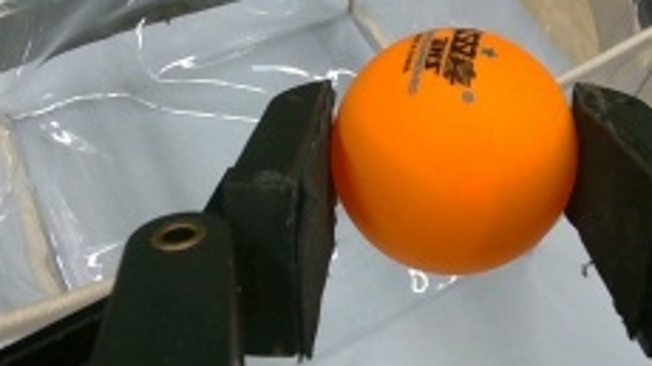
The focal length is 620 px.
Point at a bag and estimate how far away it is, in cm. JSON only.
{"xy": [63, 21], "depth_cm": 30.7}
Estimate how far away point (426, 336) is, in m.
0.33
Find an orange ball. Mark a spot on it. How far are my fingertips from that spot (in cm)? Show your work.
Where the fingertips would meet: pixel (450, 131), depth ≈ 11.2 cm
Orange ball: pixel (454, 140), depth ≈ 7.2 cm
Ahead = object depth − fingertip depth = 7.2 − 11.2 = -4.0 cm
Right of the fingertips ≈ -0.3 cm
Down from the fingertips ≈ -0.1 cm
Straight-line distance = √(ahead² + right² + down²) = √((-4.0)² + (-0.3)² + (-0.1)²) = 4.0 cm
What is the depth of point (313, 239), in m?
0.08
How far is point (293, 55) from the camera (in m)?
0.41
